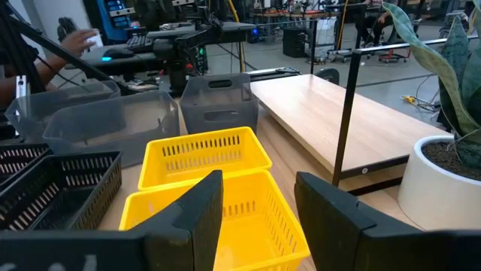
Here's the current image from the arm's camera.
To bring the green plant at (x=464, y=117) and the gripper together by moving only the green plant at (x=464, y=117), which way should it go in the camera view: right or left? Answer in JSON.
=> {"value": "left"}
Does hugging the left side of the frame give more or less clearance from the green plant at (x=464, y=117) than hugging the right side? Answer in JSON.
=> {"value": "more"}
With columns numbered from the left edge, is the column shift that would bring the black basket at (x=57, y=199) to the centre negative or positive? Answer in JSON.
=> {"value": "positive"}
